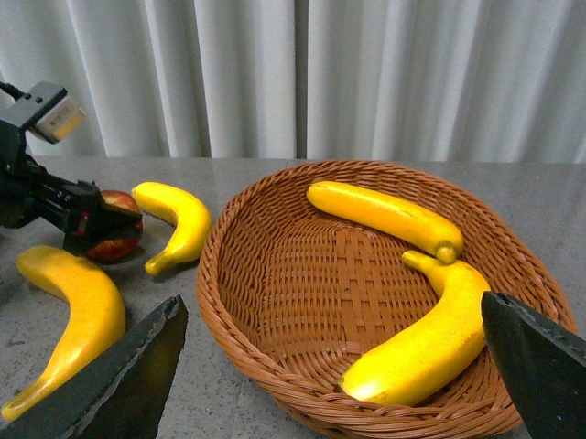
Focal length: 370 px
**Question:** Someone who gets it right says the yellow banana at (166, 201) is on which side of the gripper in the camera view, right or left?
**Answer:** Left.

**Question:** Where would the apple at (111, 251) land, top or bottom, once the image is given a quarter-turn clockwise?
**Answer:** Top.

